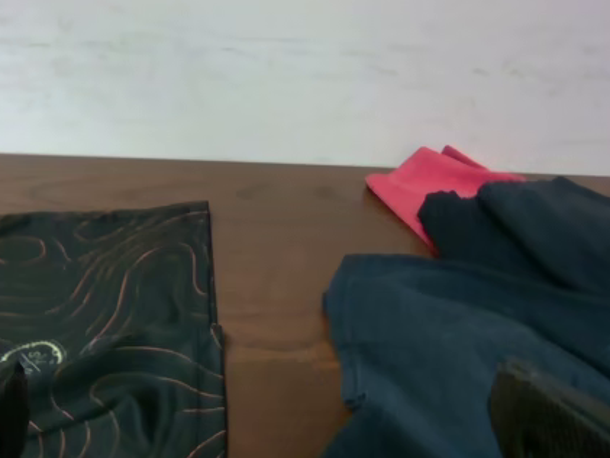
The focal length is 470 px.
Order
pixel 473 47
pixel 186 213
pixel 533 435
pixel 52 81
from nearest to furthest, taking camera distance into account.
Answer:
pixel 533 435
pixel 186 213
pixel 52 81
pixel 473 47

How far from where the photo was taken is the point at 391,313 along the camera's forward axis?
0.311m

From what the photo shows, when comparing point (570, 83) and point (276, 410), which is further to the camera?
point (570, 83)

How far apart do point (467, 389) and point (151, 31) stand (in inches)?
18.45

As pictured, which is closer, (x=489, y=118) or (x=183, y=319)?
(x=183, y=319)

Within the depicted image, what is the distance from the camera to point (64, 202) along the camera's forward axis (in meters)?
0.479

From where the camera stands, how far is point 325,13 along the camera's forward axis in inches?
20.54

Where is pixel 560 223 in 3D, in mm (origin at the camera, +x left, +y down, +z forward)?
(-238, -5, 469)

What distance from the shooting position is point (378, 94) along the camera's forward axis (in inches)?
22.74

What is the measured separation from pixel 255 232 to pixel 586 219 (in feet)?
1.041

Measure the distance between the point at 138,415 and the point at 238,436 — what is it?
6.2 centimetres

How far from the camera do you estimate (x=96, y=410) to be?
268 millimetres

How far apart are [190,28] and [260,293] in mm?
316

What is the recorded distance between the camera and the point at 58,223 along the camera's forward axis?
1.450ft

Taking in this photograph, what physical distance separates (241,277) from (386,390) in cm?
16.0

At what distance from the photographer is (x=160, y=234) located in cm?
44.6

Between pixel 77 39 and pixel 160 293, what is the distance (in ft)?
1.073

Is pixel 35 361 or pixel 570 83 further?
pixel 570 83

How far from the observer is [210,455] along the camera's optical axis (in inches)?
10.19

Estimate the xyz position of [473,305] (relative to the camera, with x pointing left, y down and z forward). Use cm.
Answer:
(-11.0, 5.1, 32.6)

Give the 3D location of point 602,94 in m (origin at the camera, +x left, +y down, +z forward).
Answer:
(-0.360, -0.164, 0.611)

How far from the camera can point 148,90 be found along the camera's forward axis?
1.773 feet

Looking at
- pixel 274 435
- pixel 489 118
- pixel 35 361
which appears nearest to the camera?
pixel 274 435
